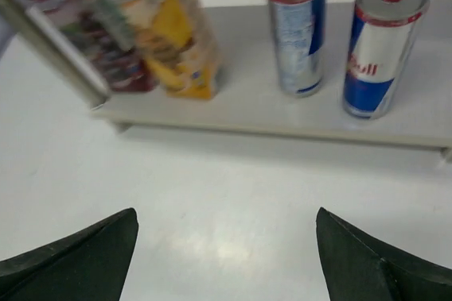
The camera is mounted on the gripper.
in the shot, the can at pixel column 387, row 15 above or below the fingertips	above
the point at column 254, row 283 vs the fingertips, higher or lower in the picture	lower
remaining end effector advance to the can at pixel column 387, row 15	15.6 cm
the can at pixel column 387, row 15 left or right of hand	right
